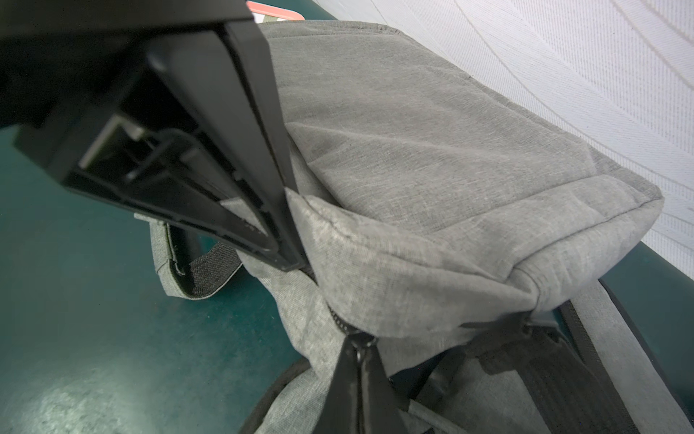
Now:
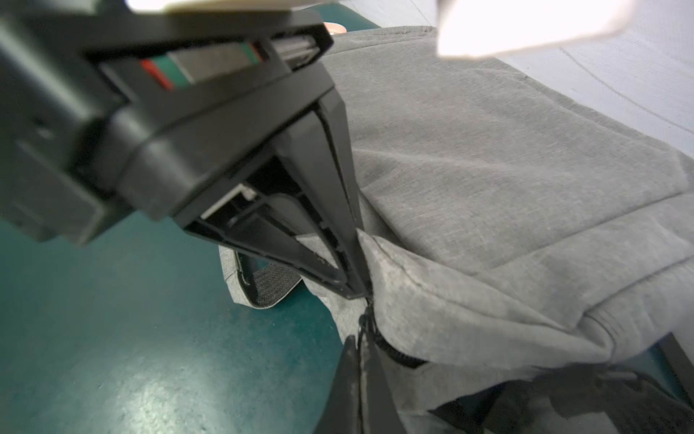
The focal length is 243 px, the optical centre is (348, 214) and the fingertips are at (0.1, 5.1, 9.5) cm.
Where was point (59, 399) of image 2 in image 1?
out of view
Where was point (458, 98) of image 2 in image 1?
[409, 89]
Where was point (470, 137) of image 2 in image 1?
[418, 122]
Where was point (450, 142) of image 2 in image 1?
[400, 125]
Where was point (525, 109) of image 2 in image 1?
[468, 102]
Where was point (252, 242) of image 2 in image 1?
[160, 203]
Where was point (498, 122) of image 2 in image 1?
[444, 111]
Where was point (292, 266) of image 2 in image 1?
[218, 236]
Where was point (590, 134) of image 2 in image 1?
[522, 126]
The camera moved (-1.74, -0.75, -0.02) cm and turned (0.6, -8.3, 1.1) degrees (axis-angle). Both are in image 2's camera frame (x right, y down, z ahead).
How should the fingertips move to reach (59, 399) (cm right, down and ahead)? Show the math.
Match in image 1: out of view, so can't triangulate
Estimated depth: about 17.7 cm
Right of the camera: about -21.0 cm
Down from the camera: about 12.6 cm
Offset = (right, down, depth) - fingertips = (-21.0, 12.6, 17.7) - (0.1, 5.1, 9.5) = (-21.1, 7.5, 8.2) cm
Between the fingers? no
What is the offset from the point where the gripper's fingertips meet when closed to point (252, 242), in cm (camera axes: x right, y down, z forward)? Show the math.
Match in image 1: (160, 203)
Lens distortion: small
Corrected for the turn = (160, 203) rotated by (-0.6, 8.3, -1.1) degrees = (211, 209)
Disparity in x = 211 - 252 = -41 px
Pixels from centre = 211 - 348 = -137 px
Depth = (focal length * move right - pixels from centre * move ahead) / disparity = (243 * (-1.74) - (-137) * (-0.02)) / (-41) = (-422.82 - 2.74) / (-41) = -425.56 / (-41) = 10.4 cm
Right of the camera = (x - centre x) * depth / focal length = (252 - 348) * 10.4 / 243 = -4.1 cm
Down from the camera = (y - centre y) * depth / focal length = (242 - 214) * 10.4 / 243 = 1.2 cm
Offset = (right, down, depth) - fingertips = (-4.1, 1.2, 10.4) - (0.1, 5.1, 9.5) = (-4.2, -3.9, 0.9) cm
Between the fingers? no
